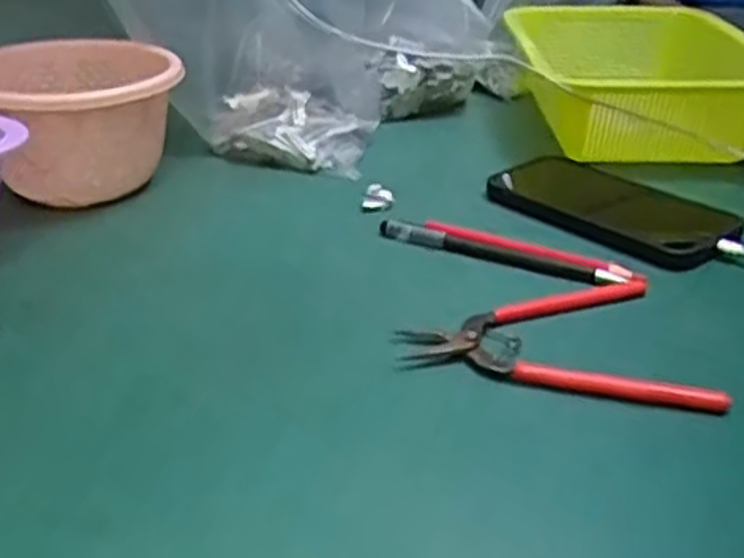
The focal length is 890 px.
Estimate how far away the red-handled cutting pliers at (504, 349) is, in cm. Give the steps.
Edges: (399, 341), (728, 394)
Physical size across the view ≈ 17.6 cm
Size in the image = √((728 − 399)² + (394 − 341)²) = 333 px
Distance = focal length × physical size / size in the image = 890 × 17.6 / 333 = 47.0 cm
